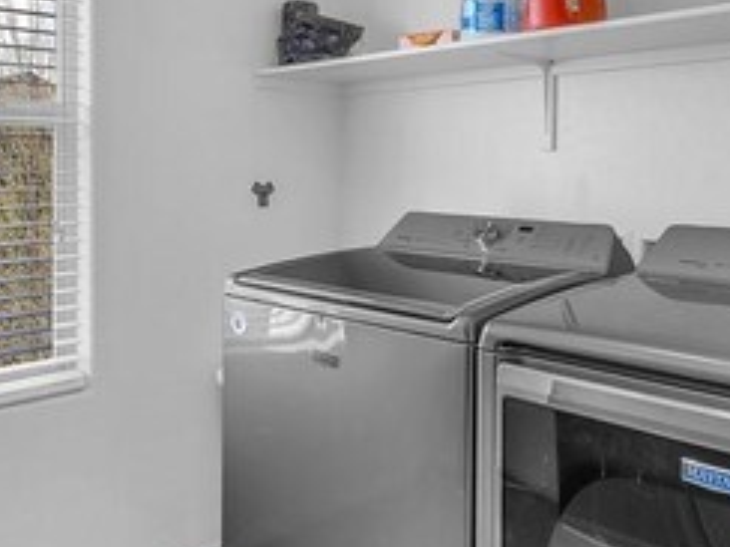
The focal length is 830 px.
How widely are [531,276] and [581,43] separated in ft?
2.05

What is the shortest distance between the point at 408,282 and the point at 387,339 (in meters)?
0.23

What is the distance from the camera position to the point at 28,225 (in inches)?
85.5

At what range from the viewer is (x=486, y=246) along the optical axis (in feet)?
6.95

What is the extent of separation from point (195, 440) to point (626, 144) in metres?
1.52

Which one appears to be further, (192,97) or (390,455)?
(192,97)

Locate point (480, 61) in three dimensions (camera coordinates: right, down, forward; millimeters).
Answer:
(318, -597, 2288)

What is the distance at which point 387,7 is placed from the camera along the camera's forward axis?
2.71 meters

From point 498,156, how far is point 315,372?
981 mm

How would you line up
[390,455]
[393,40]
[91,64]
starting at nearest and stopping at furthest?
[390,455] < [91,64] < [393,40]

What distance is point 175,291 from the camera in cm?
248

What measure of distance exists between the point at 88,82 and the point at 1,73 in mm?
226

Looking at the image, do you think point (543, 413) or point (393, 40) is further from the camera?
point (393, 40)

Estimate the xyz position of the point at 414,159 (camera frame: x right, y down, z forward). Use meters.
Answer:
(0.16, -0.37, 2.65)

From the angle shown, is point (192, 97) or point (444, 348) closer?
point (444, 348)

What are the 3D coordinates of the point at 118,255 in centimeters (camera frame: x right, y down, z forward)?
(-70, -6, 233)

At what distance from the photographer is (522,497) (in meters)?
1.45

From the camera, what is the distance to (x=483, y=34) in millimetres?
2090

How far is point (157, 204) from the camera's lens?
2.41 m

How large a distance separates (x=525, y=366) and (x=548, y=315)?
0.36 ft

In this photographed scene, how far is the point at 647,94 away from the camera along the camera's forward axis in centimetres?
210

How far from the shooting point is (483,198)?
2457 millimetres

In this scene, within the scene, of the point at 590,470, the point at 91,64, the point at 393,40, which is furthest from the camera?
the point at 393,40
